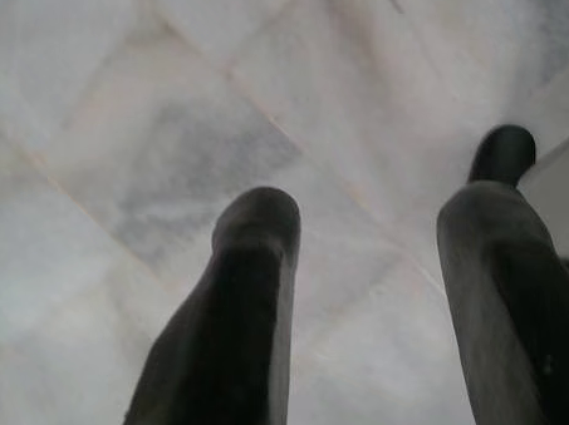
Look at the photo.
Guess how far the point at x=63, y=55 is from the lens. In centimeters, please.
I'd say 61.4 centimeters.

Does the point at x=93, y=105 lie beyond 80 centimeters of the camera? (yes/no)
No

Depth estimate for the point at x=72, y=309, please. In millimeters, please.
Close to 673 millimeters.

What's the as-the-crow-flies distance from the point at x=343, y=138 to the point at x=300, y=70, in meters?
It's about 0.090 meters.

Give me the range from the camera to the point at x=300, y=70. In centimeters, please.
The point at x=300, y=70 sits about 57.0 centimeters away.

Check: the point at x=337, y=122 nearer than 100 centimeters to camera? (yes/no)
Yes

